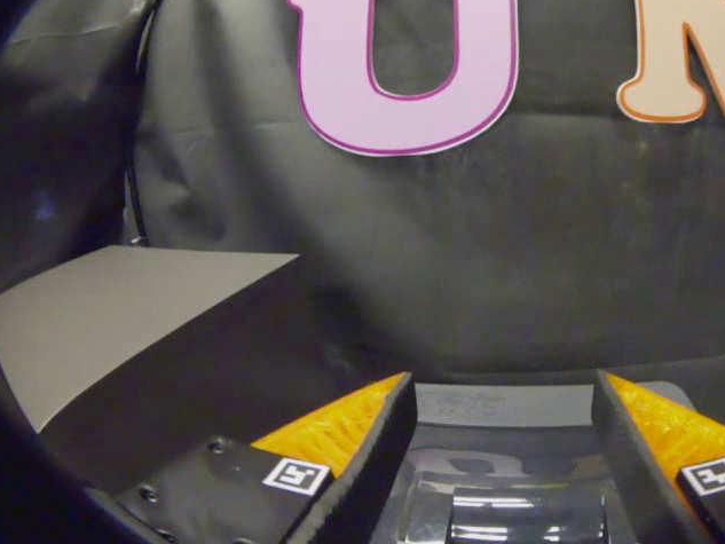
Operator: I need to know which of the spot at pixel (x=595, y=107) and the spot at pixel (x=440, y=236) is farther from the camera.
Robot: the spot at pixel (x=440, y=236)
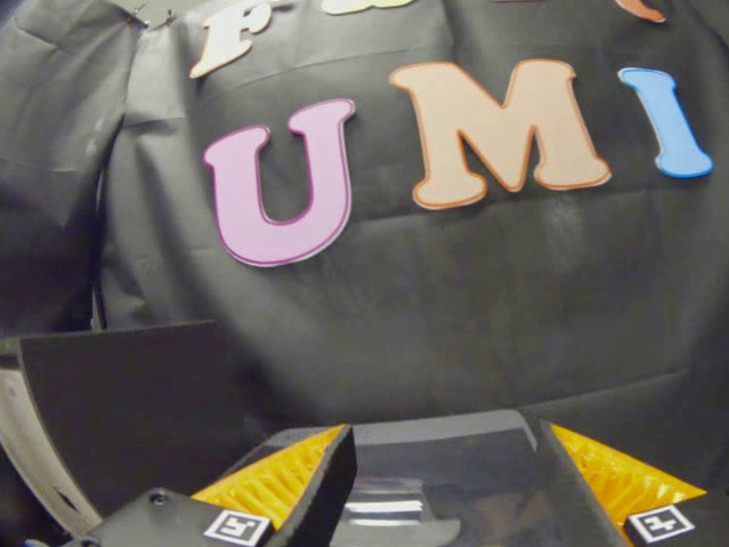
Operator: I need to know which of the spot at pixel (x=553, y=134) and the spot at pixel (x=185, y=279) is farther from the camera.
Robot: the spot at pixel (x=185, y=279)
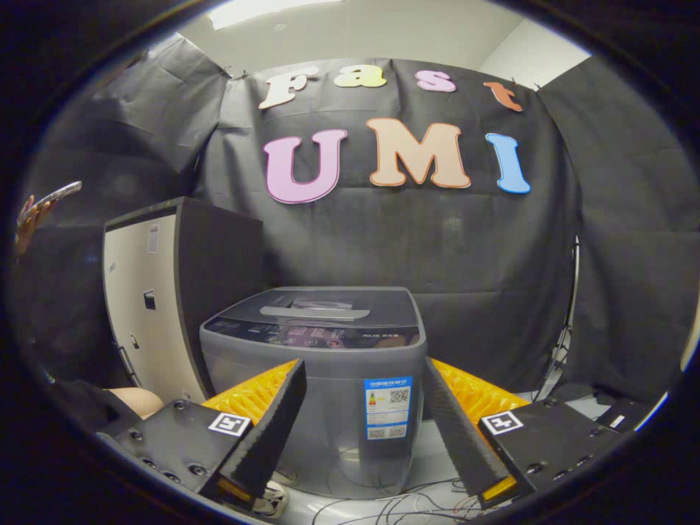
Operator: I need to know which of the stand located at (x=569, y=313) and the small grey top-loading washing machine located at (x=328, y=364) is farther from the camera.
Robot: the stand
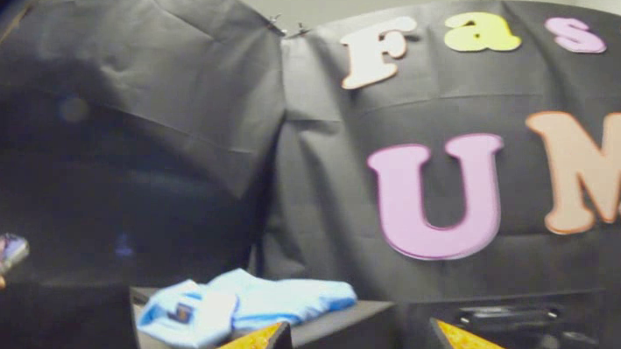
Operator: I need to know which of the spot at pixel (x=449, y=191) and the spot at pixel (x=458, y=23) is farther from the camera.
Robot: the spot at pixel (x=458, y=23)
